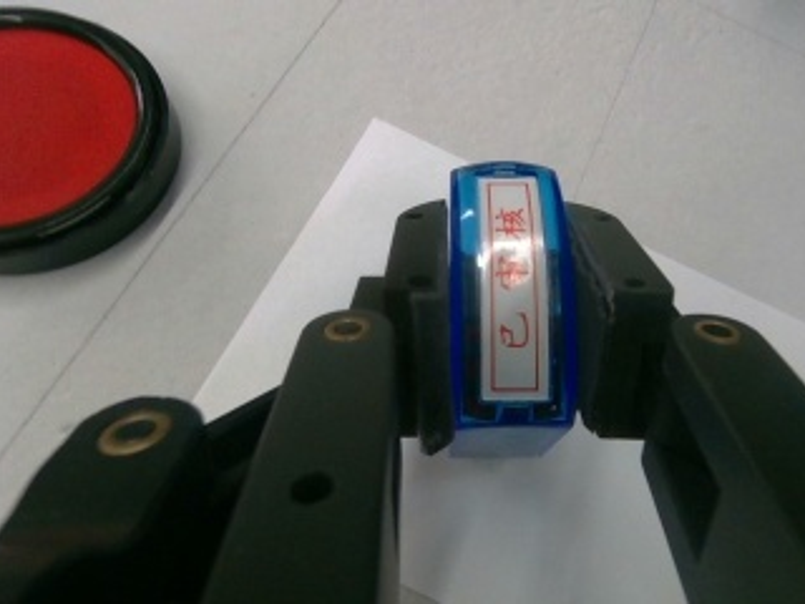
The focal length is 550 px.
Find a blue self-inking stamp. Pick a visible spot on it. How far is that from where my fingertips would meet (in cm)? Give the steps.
Where the fingertips would meet: pixel (489, 278), depth ≈ 10.8 cm
Blue self-inking stamp: pixel (511, 255), depth ≈ 8.1 cm
Ahead = object depth − fingertip depth = 8.1 − 10.8 = -2.7 cm
Right of the fingertips ≈ 0.2 cm
Down from the fingertips ≈ -0.2 cm
Straight-line distance = √(ahead² + right² + down²) = √((-2.7)² + 0.2² + (-0.2)²) = 2.7 cm
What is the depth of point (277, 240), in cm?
14.0
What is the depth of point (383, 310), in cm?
8.3
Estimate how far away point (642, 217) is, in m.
0.160
